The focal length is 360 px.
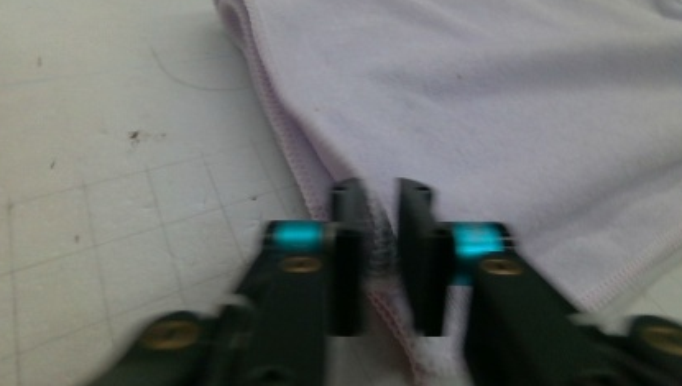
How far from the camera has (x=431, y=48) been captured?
0.180 metres

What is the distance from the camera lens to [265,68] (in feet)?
0.467

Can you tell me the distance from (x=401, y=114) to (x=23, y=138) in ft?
0.462

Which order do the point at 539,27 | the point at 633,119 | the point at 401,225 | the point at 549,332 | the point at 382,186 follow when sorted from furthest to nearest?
1. the point at 539,27
2. the point at 633,119
3. the point at 382,186
4. the point at 401,225
5. the point at 549,332

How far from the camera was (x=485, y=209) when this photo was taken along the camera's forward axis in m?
0.121

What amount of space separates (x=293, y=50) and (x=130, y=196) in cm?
9.4

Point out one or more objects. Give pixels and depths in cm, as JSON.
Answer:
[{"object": "stitched hem", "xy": [382, 242], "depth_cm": 9.3}]

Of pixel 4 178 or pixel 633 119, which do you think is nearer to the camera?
pixel 4 178

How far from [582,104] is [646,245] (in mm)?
79

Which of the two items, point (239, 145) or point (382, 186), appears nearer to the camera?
point (382, 186)

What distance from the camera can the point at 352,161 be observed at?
112 mm

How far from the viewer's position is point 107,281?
104mm

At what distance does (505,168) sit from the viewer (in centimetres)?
14.2

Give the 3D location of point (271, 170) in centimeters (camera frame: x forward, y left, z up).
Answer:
(13.5, 2.6, 0.9)

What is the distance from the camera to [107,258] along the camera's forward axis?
108 mm

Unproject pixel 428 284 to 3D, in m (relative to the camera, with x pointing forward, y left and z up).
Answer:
(0.078, -0.019, -0.020)

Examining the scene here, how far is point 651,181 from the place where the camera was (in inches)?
6.75

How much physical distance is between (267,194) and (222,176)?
0.018m
